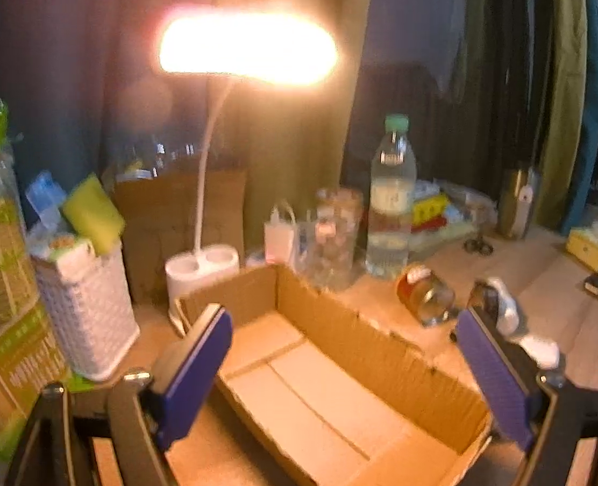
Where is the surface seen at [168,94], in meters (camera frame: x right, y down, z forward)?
(-0.183, -0.197, 0.393)

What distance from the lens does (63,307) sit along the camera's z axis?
233 millimetres

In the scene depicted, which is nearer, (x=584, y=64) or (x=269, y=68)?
(x=269, y=68)

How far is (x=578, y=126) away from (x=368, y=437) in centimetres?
126.5

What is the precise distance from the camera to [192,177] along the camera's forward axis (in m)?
0.345

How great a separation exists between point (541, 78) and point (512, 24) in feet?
0.810

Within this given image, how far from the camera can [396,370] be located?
9.78 inches

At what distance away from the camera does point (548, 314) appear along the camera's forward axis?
0.362m

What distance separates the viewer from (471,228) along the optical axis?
0.632 m

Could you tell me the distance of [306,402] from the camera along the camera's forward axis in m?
0.270

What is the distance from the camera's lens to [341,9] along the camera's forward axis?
16.63 inches

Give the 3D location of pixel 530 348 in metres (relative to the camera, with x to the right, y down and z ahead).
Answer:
(0.251, 0.122, 0.286)

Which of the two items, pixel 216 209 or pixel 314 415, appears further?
pixel 216 209

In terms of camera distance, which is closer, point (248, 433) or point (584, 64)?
point (248, 433)

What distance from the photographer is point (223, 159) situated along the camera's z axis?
1.336ft

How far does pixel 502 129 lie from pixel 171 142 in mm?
1156

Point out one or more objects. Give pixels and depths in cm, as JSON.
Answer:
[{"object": "bare cardboard box", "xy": [344, 393], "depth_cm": 28.2}]

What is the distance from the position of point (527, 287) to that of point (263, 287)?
1.326ft
